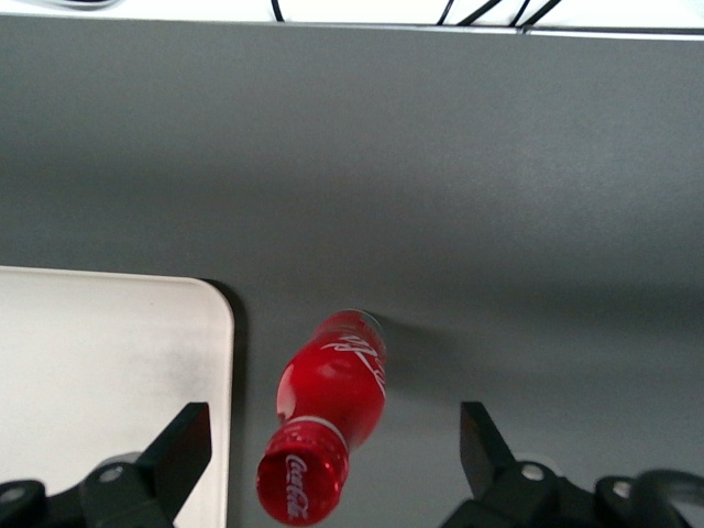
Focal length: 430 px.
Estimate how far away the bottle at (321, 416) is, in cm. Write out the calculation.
True size ≈ 4.1 cm
Endpoints: (277, 402), (370, 433)
Size in pixels = √((370 − 277)² + (433 − 402)²) = 98 px
Depth = focal length × true size ÷ size in pixels = 430 × 4.1 ÷ 98 = 18.0 cm
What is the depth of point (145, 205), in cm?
31.3
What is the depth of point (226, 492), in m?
0.319
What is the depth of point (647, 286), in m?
0.300
